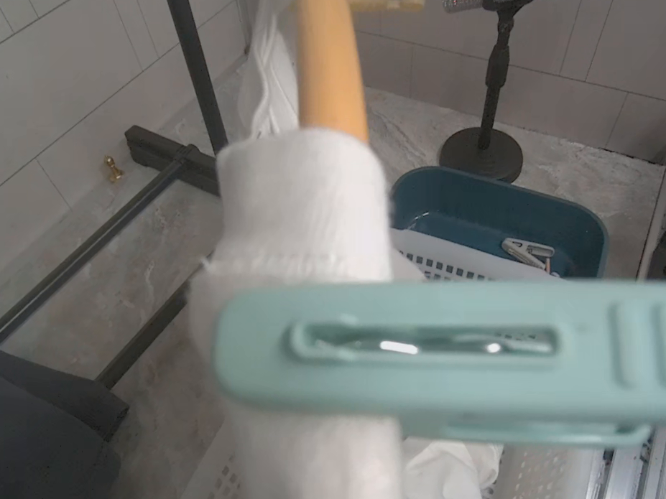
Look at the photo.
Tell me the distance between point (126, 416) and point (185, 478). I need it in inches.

3.8 inches.

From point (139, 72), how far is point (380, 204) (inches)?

31.3 inches.

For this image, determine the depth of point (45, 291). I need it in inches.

23.4 inches.

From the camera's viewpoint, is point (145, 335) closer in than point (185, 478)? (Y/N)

N.

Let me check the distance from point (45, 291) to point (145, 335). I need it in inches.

6.2 inches.

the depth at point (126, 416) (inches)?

19.4 inches.

